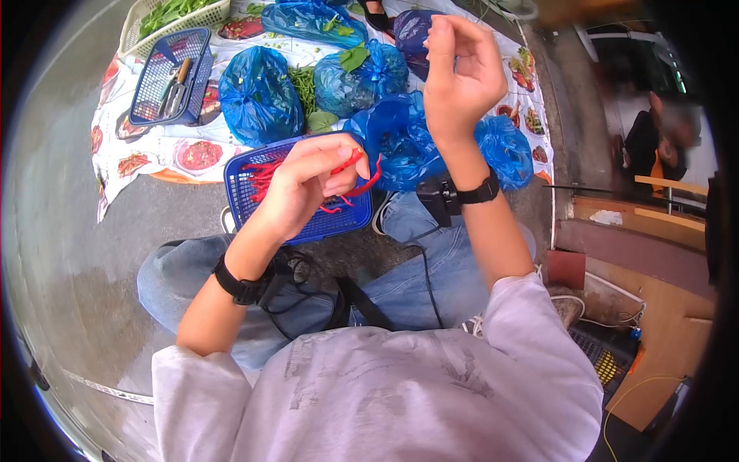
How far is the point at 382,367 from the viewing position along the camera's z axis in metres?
0.24

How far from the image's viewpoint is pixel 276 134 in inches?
24.17

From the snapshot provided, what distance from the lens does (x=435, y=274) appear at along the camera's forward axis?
1.465 feet

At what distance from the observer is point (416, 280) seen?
454 millimetres

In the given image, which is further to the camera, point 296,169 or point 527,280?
point 527,280

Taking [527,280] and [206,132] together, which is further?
[206,132]

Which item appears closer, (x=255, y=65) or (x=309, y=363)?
(x=309, y=363)

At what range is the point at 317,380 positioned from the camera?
0.721 ft

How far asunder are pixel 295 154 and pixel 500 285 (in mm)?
299

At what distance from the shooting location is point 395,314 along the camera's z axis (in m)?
0.45

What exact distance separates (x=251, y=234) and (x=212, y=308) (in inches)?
3.98

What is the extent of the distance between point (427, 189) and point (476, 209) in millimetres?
69

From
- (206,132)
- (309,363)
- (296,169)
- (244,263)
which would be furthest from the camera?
(206,132)

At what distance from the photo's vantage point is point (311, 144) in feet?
0.73

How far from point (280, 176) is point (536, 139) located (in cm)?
149.1

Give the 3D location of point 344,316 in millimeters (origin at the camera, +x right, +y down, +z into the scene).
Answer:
(-34, 168, 448)

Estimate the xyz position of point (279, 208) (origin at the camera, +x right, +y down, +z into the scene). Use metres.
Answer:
(-0.078, -0.021, 0.213)

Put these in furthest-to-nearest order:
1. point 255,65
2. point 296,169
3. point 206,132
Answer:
point 206,132 → point 255,65 → point 296,169

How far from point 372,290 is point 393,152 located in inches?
18.52

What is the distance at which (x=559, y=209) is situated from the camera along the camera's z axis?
113.5 centimetres

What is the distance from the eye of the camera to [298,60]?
63.9 cm

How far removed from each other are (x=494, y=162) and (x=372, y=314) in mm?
776

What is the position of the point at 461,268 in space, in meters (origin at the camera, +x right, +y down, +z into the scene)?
(0.186, 0.070, 0.415)
